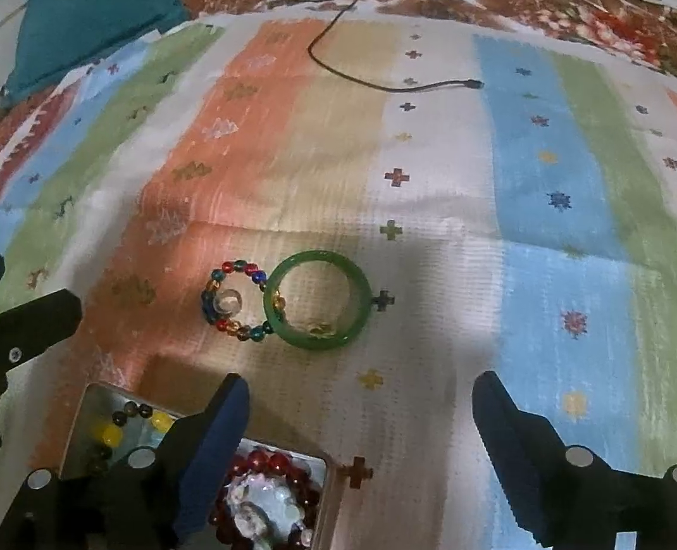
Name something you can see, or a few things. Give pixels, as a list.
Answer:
- open metal tin (321, 523)
- dark red bead bracelet (267, 466)
- multicoloured bead bracelet (236, 269)
- green bangle (362, 302)

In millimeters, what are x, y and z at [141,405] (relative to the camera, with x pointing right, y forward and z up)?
(-122, 207, -78)

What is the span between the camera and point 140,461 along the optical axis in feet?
0.245

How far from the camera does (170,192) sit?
1.089 ft

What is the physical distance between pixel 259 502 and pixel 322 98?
14.82 inches

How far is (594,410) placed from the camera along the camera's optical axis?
205mm

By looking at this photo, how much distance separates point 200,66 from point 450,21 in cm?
38.1

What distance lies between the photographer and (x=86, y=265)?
0.295 m

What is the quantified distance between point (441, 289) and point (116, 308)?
246 millimetres

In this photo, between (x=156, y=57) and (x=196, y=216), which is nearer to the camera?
(x=196, y=216)

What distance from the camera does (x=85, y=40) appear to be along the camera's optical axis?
0.526 metres

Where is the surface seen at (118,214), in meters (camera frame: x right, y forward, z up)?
(-0.208, 0.323, 0.057)

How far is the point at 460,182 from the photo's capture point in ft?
1.017

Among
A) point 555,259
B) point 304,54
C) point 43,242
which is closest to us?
point 555,259

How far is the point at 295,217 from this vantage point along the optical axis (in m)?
0.305

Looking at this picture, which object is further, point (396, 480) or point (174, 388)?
point (174, 388)

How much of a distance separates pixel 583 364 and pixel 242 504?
0.237m

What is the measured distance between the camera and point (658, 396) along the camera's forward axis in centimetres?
20.1
